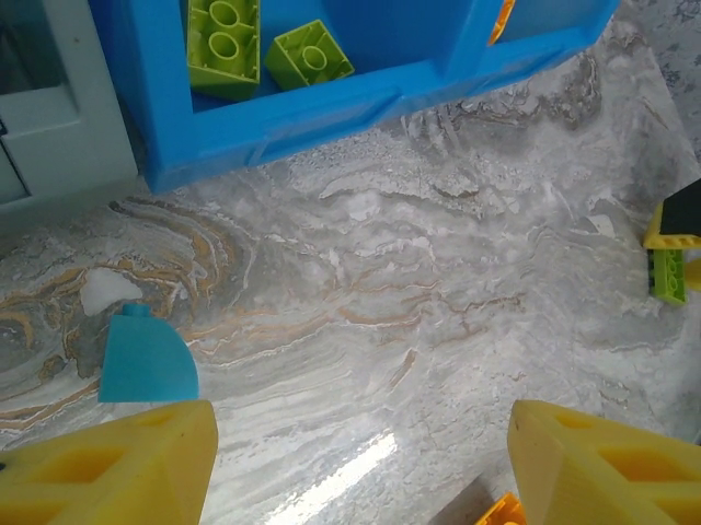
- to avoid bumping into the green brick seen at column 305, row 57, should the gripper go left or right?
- Right.
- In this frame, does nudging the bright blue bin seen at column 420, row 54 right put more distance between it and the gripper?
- Yes.
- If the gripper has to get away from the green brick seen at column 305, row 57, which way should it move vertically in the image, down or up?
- Down.
